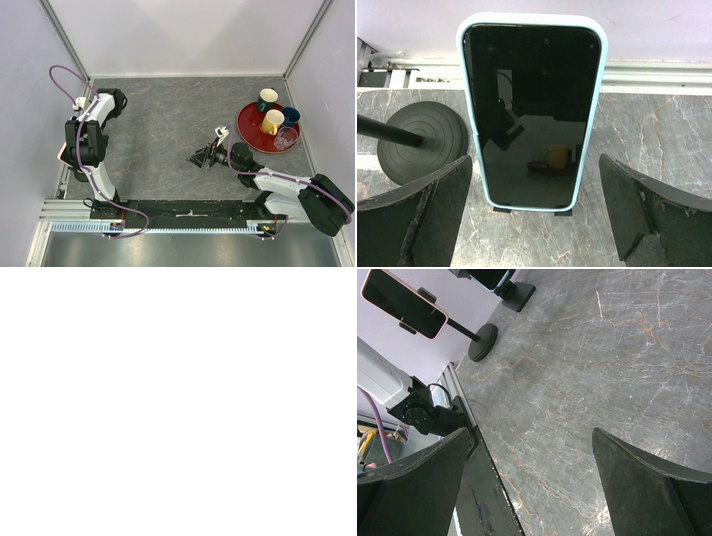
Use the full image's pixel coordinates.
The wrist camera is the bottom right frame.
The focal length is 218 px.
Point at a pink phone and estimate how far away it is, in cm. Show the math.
Location: (404, 302)
Edge pixels: (394, 317), (412, 288)
Size in the image = sqrt((412 - 394)^2 + (317 - 288)^2) = 34 px
True size: about 6.9 cm
Distance from the camera = focal length * true size / size in the image = 218 * 6.9 / 34 = 44.2 cm
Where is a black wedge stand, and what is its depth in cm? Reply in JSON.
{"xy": [518, 294], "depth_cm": 53.6}
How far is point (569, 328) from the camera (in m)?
0.368
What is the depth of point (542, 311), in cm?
44.8
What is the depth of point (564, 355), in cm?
35.4
